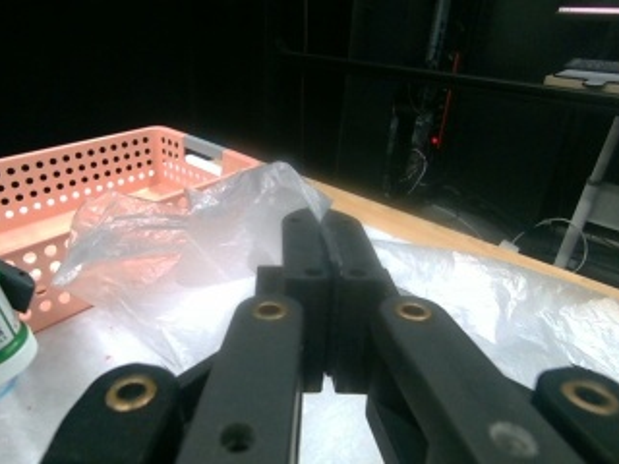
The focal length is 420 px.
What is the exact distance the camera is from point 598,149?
1475 mm

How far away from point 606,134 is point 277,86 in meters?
1.12

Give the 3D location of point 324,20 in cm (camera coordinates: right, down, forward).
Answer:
(5.1, -77.8, 154.4)

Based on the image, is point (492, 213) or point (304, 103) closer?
point (304, 103)

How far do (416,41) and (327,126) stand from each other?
58.0 cm

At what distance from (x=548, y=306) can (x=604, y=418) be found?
0.29 m

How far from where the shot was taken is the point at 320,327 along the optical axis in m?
0.08

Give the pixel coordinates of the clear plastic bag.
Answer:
(194, 240)

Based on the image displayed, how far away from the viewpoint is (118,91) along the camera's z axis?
1.15m

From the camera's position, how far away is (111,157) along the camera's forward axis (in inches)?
20.44

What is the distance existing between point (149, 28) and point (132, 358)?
1.15 m

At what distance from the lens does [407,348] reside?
0.207 feet

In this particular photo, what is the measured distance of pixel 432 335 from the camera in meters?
0.07

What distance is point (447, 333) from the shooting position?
0.07 meters

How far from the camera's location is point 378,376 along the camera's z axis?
7.6 centimetres

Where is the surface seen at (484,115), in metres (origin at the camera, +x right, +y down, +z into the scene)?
(0.756, -0.508, 1.868)

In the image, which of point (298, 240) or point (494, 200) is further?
point (494, 200)

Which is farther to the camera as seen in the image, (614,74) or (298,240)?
(614,74)
